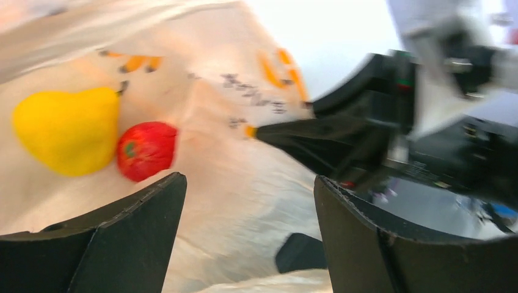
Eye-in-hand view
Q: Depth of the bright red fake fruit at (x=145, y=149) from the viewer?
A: Roughly 22.9 centimeters.
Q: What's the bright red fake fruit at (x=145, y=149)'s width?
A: Roughly 5.3 centimeters.
